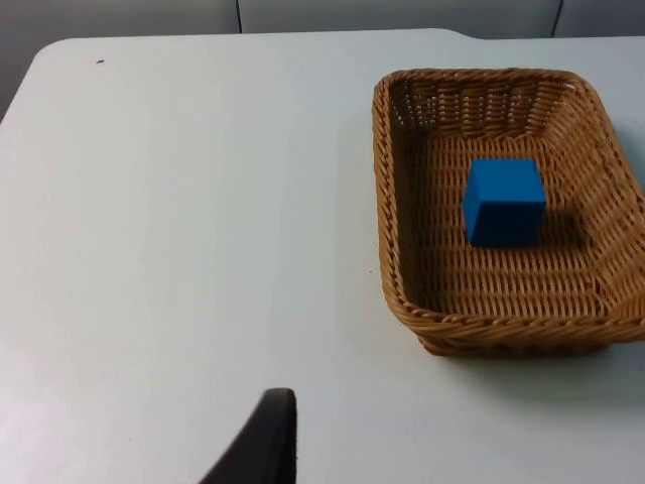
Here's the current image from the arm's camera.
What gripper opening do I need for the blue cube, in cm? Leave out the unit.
6.8
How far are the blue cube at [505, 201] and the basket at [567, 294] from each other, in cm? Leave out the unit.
8.6
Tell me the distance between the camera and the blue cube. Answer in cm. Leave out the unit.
46.7
